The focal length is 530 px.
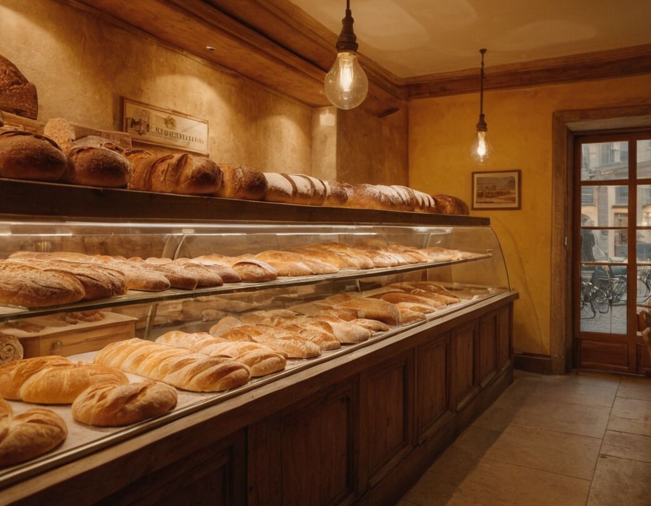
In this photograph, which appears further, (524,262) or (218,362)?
(524,262)

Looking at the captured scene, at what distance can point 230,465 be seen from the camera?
1862 mm

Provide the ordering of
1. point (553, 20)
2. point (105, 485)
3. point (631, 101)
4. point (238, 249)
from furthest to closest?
1. point (631, 101)
2. point (553, 20)
3. point (238, 249)
4. point (105, 485)

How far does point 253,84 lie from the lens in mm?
4421

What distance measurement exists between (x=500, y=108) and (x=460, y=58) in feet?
2.70

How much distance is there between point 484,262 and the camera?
521 centimetres

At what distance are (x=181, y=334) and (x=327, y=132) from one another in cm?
324

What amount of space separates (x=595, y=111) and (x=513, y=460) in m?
3.82

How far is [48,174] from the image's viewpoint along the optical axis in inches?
60.9

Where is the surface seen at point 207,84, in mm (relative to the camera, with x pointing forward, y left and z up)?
(3949, 883, 1262)

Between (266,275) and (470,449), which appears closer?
(266,275)

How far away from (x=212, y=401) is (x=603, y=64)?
5.50m

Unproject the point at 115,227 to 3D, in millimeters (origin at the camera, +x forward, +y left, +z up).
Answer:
(2307, 918, 112)

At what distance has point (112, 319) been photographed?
2355mm

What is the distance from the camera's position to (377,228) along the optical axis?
4067 mm

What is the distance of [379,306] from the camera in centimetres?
332

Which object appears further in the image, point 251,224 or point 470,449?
point 470,449

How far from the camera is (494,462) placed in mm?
3612

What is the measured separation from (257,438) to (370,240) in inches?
91.2

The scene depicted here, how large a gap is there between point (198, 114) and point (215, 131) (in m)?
0.19

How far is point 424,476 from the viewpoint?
3401mm

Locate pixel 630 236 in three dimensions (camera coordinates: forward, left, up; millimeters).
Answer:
(5829, -3390, 181)

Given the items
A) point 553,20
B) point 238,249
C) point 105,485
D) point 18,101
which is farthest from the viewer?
point 553,20
